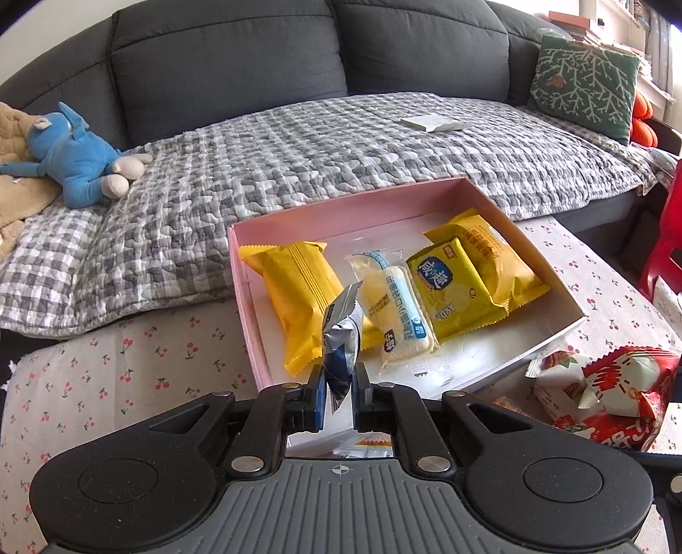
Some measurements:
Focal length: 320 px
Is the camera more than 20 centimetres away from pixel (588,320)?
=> yes
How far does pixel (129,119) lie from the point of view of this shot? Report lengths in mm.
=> Pixel (129,119) sits about 534 millimetres away.
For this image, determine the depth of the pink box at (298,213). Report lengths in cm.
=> That's 27.9 centimetres.
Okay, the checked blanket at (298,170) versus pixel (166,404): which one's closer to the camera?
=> Pixel (166,404) is closer to the camera.
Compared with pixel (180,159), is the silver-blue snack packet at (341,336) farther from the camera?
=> no
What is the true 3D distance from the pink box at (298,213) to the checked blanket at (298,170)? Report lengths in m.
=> ~0.103 metres
